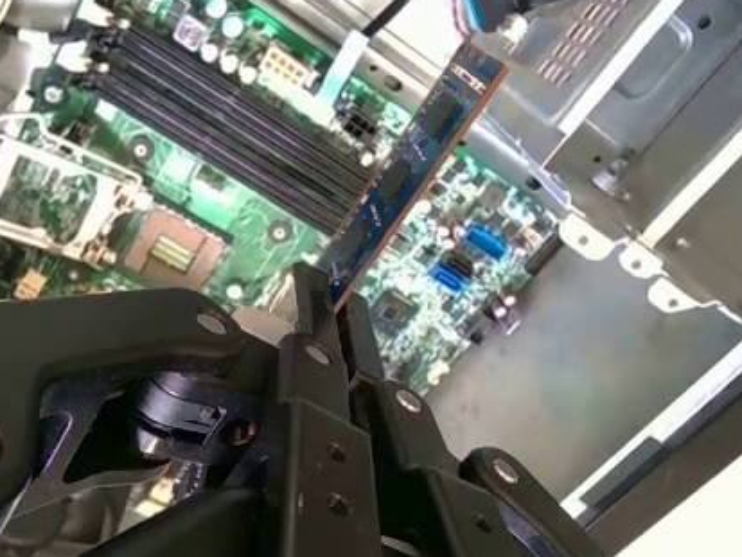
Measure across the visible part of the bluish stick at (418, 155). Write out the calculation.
Real span ≈ 5.4 cm
Endpoints: (336, 279), (487, 53)
Span in pixels = √((487 − 336)² + (279 − 53)²) = 272 px
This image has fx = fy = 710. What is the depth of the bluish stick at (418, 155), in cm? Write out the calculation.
Distance = focal length × real span / span in pixels = 710 × 5.4 / 272 = 14.1 cm
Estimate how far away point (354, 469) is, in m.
0.09
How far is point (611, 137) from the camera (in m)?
0.34
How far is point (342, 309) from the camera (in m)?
0.15
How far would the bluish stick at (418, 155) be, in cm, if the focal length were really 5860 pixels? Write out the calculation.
Distance = focal length × real span / span in pixels = 5860 × 5.4 / 272 = 116.3 cm
